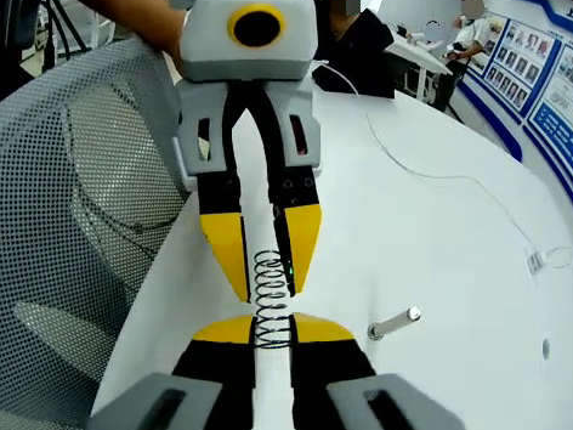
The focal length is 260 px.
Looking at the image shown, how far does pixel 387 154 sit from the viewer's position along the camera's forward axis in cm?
39.2

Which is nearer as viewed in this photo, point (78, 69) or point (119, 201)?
point (78, 69)

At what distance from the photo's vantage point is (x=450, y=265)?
0.28 meters

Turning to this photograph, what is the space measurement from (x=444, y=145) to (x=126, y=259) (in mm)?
622

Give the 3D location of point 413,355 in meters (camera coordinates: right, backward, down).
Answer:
(0.122, -0.198, 0.137)

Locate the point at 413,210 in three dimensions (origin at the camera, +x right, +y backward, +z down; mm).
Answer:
(174, -322, -3)

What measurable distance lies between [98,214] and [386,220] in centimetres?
31.2

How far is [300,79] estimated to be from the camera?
0.482 ft

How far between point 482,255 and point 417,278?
0.525ft

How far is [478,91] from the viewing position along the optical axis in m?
2.53

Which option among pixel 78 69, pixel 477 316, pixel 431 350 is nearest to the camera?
pixel 78 69

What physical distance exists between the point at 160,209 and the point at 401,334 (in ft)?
0.92

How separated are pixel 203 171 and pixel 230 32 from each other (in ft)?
0.24

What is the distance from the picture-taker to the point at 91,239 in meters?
0.18

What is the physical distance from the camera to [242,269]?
0.414 feet

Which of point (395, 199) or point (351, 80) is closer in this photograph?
point (395, 199)

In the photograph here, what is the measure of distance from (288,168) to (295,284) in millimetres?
63

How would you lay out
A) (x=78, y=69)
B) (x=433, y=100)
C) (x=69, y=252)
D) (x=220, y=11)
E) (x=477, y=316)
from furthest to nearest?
(x=433, y=100), (x=477, y=316), (x=69, y=252), (x=78, y=69), (x=220, y=11)

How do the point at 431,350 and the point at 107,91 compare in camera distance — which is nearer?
the point at 107,91

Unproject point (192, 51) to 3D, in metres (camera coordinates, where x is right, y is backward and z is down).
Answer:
(-0.048, -0.105, -0.083)

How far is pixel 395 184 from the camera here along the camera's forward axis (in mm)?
347

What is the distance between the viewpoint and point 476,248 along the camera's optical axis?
12.14 inches

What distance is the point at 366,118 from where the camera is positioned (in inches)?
17.98
